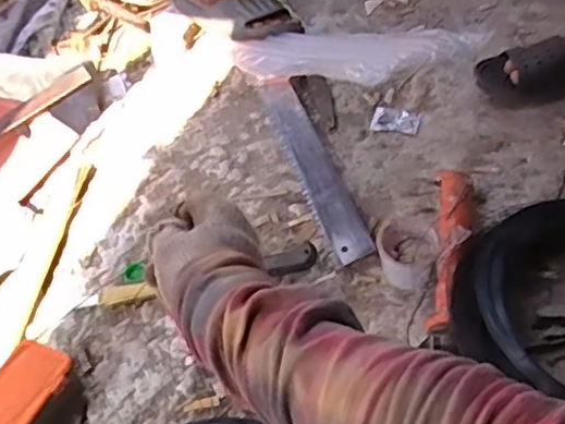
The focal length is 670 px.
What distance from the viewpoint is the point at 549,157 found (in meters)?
0.911

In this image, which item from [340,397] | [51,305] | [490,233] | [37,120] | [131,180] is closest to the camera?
[340,397]

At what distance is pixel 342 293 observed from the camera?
848 millimetres

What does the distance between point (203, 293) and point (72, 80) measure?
0.787 meters

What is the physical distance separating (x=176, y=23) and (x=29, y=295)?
1.776 ft

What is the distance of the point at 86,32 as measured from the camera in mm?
1434

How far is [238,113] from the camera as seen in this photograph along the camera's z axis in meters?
1.053

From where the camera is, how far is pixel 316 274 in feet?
2.861

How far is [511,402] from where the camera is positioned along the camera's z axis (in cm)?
30.9

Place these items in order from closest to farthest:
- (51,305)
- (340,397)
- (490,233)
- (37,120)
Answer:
(340,397) < (490,233) < (51,305) < (37,120)

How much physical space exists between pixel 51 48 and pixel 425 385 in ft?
4.197

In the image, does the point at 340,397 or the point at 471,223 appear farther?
the point at 471,223

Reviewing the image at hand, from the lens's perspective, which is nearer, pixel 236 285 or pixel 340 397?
pixel 340 397

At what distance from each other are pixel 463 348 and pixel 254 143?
0.446 meters

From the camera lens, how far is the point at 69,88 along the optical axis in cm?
113.7

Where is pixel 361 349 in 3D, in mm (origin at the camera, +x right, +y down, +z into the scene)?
(44, 74, 370)

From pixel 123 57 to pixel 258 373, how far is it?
3.672 ft

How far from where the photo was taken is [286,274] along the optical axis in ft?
2.778

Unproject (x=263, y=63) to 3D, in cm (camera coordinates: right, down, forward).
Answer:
(-2.7, -22.2, 99.9)

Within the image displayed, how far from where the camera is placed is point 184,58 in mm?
1211

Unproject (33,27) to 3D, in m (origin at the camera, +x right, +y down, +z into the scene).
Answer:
(-0.528, -0.392, 1.444)

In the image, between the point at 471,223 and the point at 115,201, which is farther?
the point at 115,201

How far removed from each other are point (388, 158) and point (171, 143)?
0.332m
